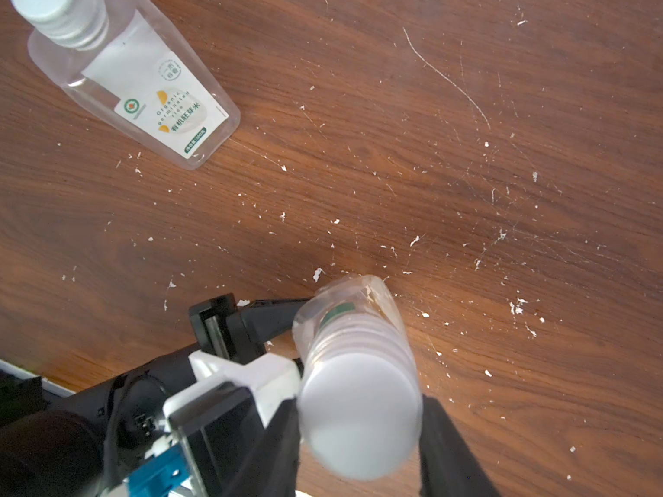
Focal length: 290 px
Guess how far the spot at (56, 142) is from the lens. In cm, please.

34.2 centimetres

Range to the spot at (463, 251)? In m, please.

0.286 metres

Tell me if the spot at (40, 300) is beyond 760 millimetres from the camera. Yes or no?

no

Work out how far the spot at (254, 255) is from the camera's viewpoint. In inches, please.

12.2 inches

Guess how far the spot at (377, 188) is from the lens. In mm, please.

300 millimetres

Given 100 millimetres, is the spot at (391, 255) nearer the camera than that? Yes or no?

no

